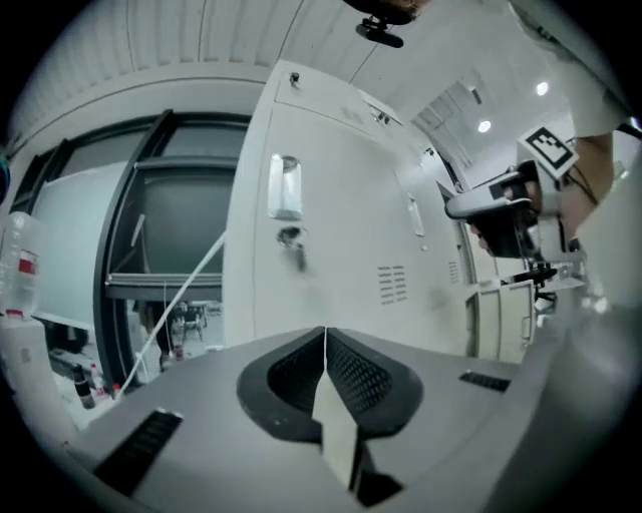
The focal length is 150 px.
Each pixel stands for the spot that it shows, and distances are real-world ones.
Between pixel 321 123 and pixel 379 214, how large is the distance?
0.743 feet

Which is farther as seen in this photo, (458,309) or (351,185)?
(458,309)

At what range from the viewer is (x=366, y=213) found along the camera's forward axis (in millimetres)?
239

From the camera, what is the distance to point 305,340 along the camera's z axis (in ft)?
0.292

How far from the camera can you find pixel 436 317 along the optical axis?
0.276 meters

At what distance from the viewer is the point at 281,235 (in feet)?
0.555

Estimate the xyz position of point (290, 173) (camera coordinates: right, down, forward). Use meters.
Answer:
(-0.046, -0.114, 0.194)

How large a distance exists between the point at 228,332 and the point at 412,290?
28.9cm

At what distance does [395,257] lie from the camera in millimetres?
248

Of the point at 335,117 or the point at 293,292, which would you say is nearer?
the point at 293,292

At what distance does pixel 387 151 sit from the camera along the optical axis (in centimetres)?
34.0

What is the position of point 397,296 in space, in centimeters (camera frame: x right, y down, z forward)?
(12.3, 6.8, 23.2)

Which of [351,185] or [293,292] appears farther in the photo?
[351,185]

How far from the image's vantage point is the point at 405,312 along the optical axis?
0.234 meters

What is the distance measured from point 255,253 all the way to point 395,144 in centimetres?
51.0

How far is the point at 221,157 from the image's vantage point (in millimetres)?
808

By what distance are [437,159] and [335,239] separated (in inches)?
33.84

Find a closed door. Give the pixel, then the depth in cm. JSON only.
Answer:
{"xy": [331, 199], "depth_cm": 21.4}
